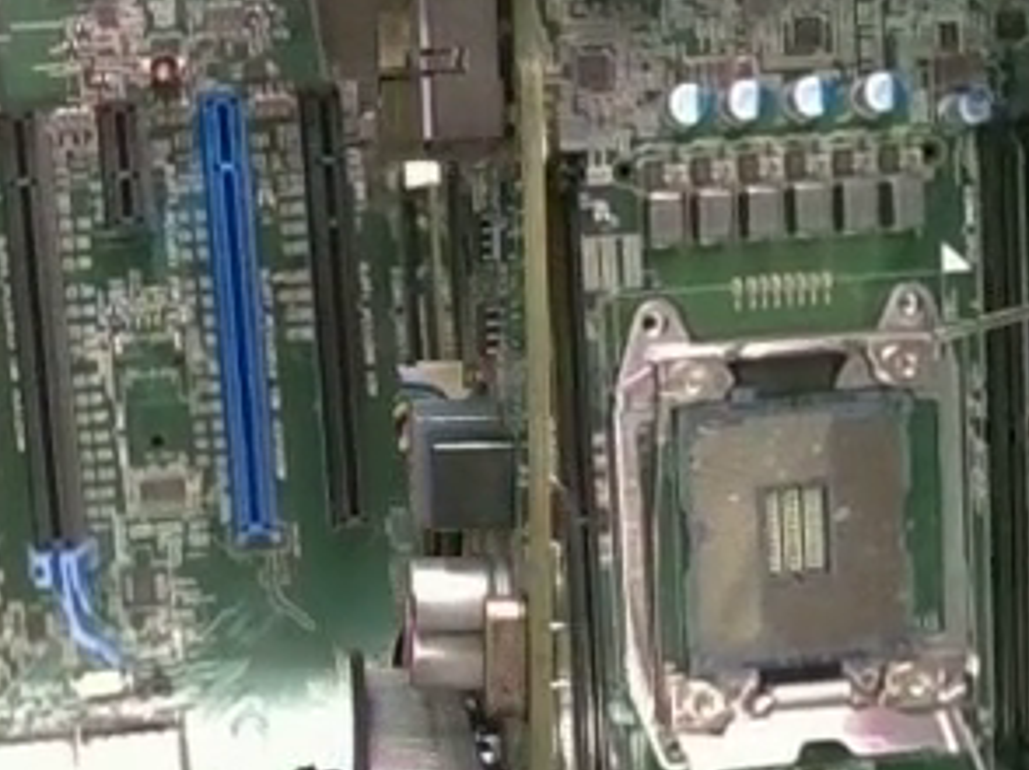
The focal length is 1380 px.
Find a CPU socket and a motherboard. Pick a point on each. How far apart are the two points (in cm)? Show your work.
CPU socket: pixel (792, 477), depth ≈ 29.6 cm
Motherboard: pixel (85, 309), depth ≈ 28.7 cm
Offset in the image plane ≈ 15.4 cm
Depth offset = 29.6 − 28.7 = 0.9 cm
Distance = √(offset in the image plane² + depth offset²) = √(15.4² + 0.9²) = 15.4 cm
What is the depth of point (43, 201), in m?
0.28
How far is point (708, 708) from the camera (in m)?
0.30
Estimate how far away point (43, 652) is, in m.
0.29
